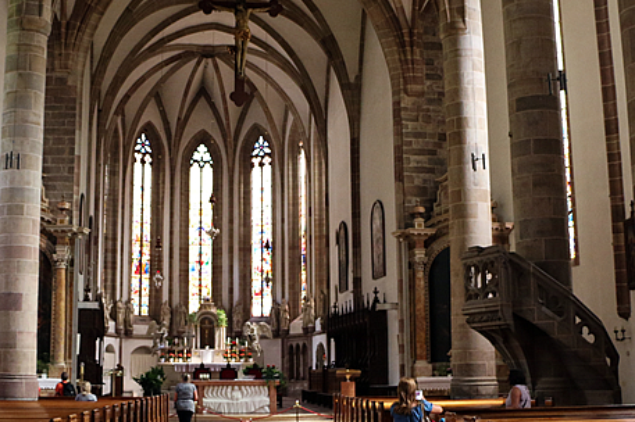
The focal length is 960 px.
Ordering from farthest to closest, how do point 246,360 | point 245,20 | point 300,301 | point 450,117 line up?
point 300,301
point 246,360
point 245,20
point 450,117

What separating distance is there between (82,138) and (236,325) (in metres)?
13.7

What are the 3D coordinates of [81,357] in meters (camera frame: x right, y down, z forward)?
(-6.32, 3.91, 25.62)

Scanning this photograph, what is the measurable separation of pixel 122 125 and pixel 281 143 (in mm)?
6298

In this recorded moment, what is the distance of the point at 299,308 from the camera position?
35.5m

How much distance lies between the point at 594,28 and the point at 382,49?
22.9 feet

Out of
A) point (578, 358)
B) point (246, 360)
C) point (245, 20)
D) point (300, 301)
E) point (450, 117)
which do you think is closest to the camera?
point (578, 358)

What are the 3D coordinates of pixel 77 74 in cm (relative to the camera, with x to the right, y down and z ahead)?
(-581, -331, 2281)

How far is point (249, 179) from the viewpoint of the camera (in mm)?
39116

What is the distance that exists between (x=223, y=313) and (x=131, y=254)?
223 inches

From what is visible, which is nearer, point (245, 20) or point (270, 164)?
point (245, 20)

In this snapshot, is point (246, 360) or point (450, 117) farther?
point (246, 360)

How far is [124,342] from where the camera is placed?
3350 centimetres

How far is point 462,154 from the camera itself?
17318 millimetres

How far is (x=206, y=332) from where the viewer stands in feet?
108

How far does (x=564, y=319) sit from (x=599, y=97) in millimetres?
6997

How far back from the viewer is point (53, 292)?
22.7 meters

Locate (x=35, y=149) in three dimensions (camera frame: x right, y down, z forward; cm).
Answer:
(-511, -112, 1713)

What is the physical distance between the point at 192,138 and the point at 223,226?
384 centimetres

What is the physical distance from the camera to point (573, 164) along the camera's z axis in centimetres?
1856

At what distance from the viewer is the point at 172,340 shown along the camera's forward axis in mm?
34769

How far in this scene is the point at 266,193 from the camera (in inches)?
1535

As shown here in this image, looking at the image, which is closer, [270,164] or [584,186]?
[584,186]
